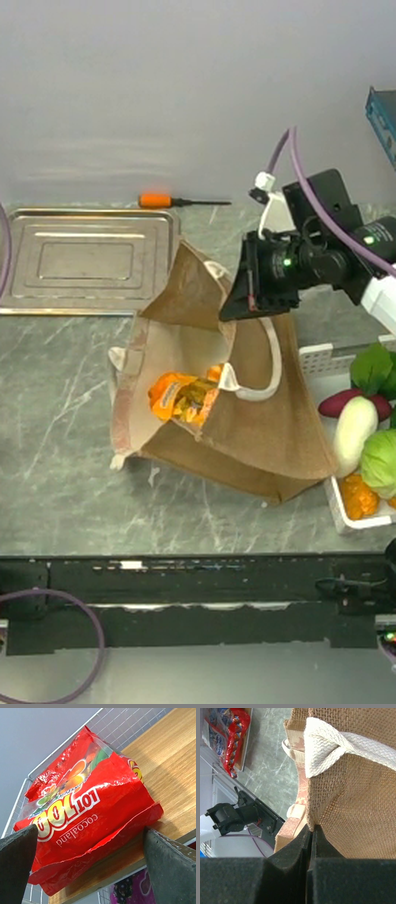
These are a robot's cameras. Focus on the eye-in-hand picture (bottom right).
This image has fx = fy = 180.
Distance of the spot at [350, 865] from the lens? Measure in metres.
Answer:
About 0.032 metres.
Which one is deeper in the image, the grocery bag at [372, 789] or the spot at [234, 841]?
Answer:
The spot at [234, 841].
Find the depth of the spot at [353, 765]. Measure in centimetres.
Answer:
About 12.9 centimetres.
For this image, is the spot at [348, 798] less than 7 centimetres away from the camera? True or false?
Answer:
False.
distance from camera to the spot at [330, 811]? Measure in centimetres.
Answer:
About 14.2 centimetres.
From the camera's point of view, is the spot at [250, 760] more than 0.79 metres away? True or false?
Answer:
False.
